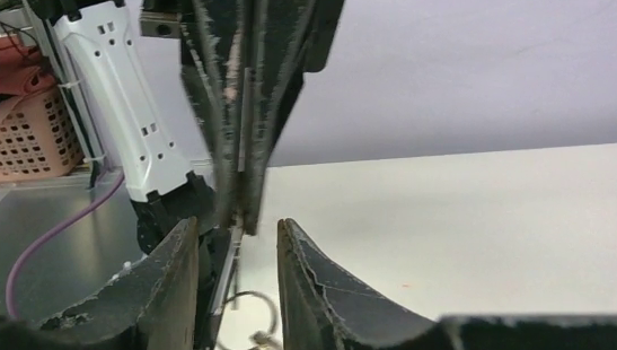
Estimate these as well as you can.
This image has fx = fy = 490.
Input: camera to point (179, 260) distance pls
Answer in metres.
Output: Depth: 0.103 metres.
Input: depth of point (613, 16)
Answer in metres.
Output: That's 0.717 metres.
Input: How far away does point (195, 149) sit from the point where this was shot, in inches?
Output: That's 33.4 inches.
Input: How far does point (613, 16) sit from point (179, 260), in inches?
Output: They're about 31.0 inches apart.
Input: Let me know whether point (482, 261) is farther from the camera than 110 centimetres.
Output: no
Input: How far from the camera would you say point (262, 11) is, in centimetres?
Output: Roughly 14.5 centimetres.
